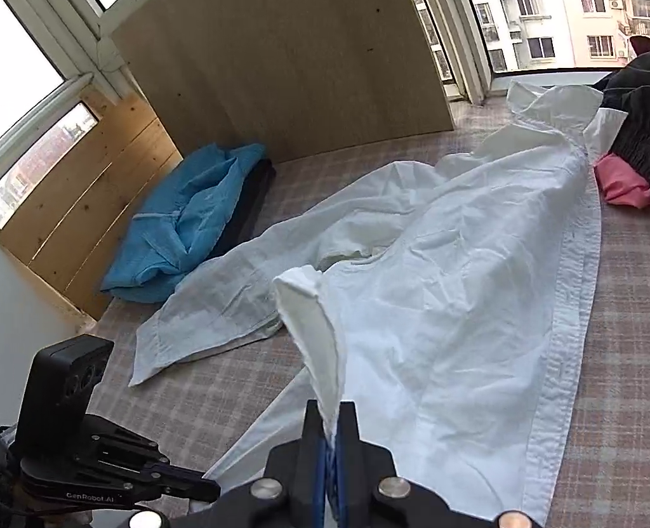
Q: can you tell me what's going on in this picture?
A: a black gripper is pinching part of a white shirt spread out on a plaid surface by some windows, with other clothes lying nearby.
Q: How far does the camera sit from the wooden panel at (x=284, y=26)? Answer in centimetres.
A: 51.1
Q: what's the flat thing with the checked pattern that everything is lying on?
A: a plaid cloth or covering
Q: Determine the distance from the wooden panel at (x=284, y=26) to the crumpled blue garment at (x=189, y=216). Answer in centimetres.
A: 32.4
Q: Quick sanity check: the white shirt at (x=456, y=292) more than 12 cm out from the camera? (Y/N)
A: Y
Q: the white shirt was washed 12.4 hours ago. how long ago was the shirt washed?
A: it was washed 12.4 hours ago.
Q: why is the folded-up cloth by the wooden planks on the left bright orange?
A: it's not orange, that cloth is blue.
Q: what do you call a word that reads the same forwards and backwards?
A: a palindrome
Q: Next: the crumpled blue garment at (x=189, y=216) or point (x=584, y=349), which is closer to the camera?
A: point (x=584, y=349)
